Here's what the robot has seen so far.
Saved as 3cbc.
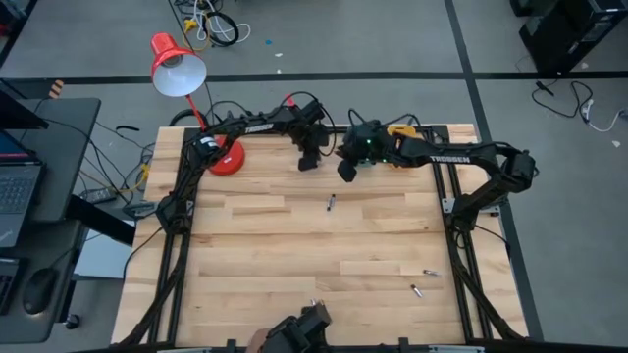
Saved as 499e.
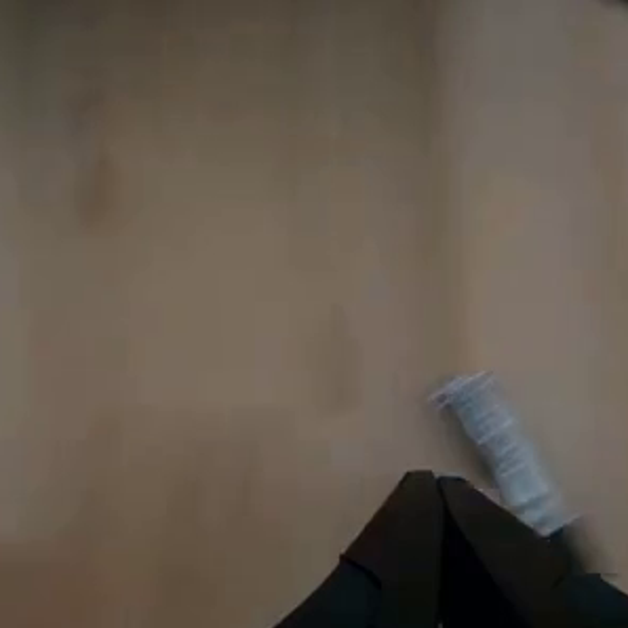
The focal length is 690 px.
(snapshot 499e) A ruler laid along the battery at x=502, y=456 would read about 3 centimeters.
